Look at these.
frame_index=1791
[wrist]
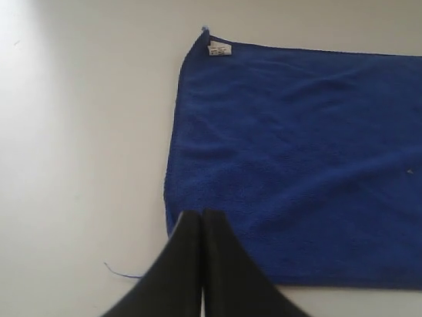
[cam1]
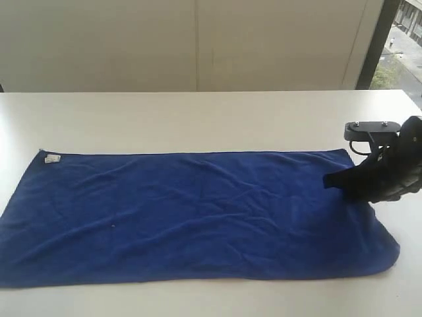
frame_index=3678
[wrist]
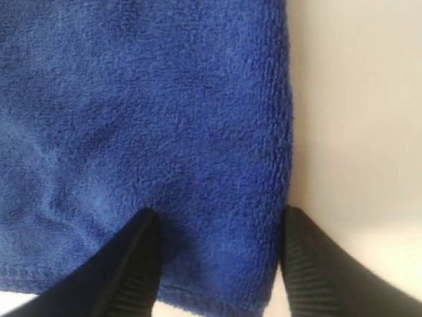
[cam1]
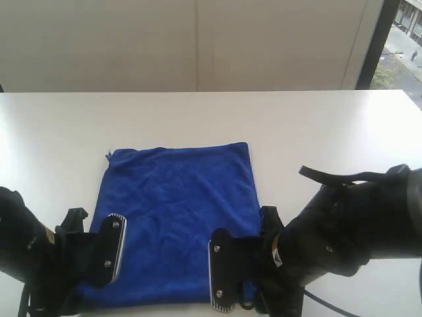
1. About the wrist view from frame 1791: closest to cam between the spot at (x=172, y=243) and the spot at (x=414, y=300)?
spot at (x=172, y=243)
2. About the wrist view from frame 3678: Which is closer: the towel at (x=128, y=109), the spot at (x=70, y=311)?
spot at (x=70, y=311)
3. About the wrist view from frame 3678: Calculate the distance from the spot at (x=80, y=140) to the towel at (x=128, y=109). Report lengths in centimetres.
2.0
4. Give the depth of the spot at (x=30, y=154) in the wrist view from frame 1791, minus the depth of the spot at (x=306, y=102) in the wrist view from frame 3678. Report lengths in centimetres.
17.9
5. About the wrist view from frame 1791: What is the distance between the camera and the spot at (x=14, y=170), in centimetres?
28.3
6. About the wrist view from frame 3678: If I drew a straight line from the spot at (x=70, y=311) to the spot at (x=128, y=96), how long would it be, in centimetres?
7.3
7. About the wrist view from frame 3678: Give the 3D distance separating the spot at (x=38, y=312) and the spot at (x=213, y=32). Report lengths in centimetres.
8.7
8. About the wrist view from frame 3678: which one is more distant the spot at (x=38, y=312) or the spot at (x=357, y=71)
spot at (x=357, y=71)
